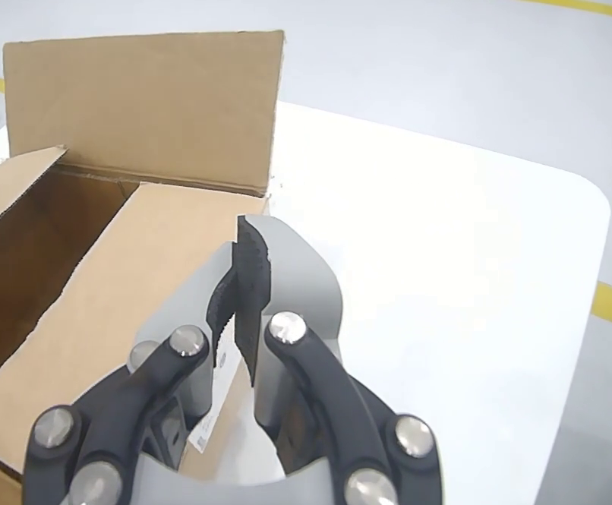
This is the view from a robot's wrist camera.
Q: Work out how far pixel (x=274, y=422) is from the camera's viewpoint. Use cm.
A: 9.4 centimeters
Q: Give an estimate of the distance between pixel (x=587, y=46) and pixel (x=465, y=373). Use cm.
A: 182.2 centimeters
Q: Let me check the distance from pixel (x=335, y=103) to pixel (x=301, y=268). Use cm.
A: 152.0 centimeters
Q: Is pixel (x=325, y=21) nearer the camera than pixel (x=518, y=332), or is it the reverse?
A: pixel (x=518, y=332)
